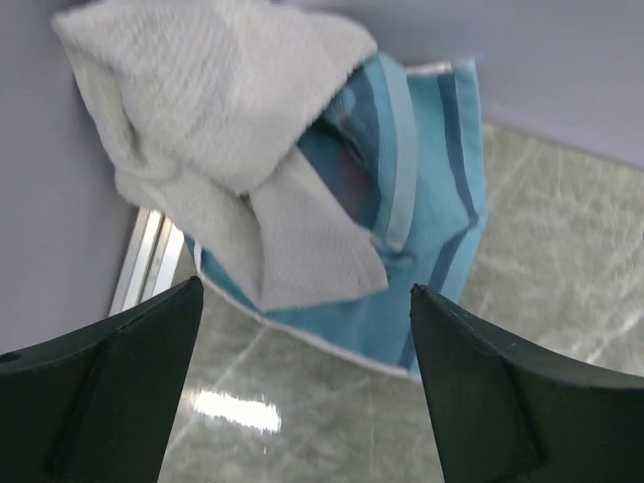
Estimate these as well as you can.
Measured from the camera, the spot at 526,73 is 24.1cm away.
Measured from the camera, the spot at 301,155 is 23.8cm away.
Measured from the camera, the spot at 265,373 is 28.5cm away.
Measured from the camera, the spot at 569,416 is 5.4cm away.
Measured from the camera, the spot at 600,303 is 30.0cm away.
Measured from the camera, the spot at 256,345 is 28.6cm away.
